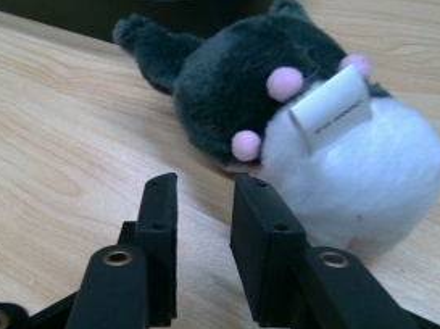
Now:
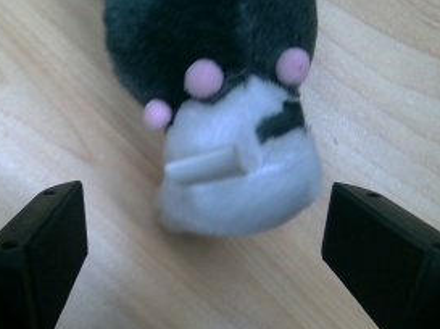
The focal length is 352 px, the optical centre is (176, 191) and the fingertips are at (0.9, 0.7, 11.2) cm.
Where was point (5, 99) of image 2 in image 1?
[81, 206]
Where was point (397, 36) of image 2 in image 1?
[413, 90]
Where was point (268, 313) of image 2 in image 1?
out of view
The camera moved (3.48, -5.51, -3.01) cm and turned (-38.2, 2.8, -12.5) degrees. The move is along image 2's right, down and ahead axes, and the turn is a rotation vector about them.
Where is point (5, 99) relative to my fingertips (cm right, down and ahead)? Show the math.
Match in image 1: (81, 206)
Lens distortion: small
Corrected for the turn = (81, 206) rotated by (38.2, -2.8, 12.5) degrees = (64, -96)
Parallax in y = -96 - 99 = -195 px
Pixels from centre = -96 - 191 = -287 px
Depth = (focal length * move down - pixels from centre * move ahead) / parallax = (352 * (-5.51) - (-287) * (-3.01)) / (-195) = (-1939.52 - 863.87) / (-195) = -2803.39 / (-195) = 14.4 cm
Right of the camera = (x - centre x) * depth / focal length = (5 - 176) * 14.4 / 352 = -7.0 cm
Down from the camera = (y - centre y) * depth / focal length = (99 - 191) * 14.4 / 352 = -3.8 cm
Offset = (right, down, depth) - fingertips = (-7.0, -3.8, 14.4) - (0.9, 0.7, 11.2) = (-7.9, -4.5, 3.2) cm
Would closing now pinch that exact spot? no
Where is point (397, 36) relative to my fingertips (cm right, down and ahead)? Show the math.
Match in image 1: (413, 90)
Lens distortion: small
Corrected for the turn = (413, 90) rotated by (38.2, -2.8, 12.5) degrees = (556, -174)
Parallax in y = -174 - 36 = -210 px
Pixels from centre = -174 - 191 = -365 px
Depth = (focal length * move down - pixels from centre * move ahead) / parallax = (352 * (-5.51) - (-365) * (-3.01)) / (-210) = (-1939.52 - 1098.65) / (-210) = -3038.17 / (-210) = 14.5 cm
Right of the camera ~ 9.2 cm
Down from the camera ~ -6.5 cm
Offset = (right, down, depth) - fingertips = (9.2, -6.5, 14.5) - (0.9, 0.7, 11.2) = (8.3, -7.2, 3.3) cm
Would closing now pinch that exact spot? no
